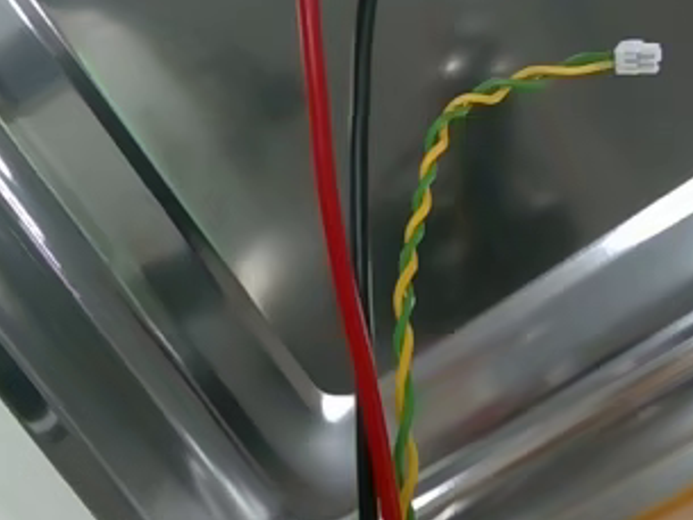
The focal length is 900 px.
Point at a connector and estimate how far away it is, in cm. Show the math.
Position in the image: (641, 62)
Opposite edges: (614, 57), (662, 57)
Span in the image = 662 - 614 = 48 px
Physical span: about 1.1 cm
Depth = focal length * physical span / span in the image = 900 * 1.1 / 48 = 20.6 cm
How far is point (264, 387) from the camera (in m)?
0.240
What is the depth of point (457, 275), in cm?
22.9
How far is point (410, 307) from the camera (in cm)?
22.9
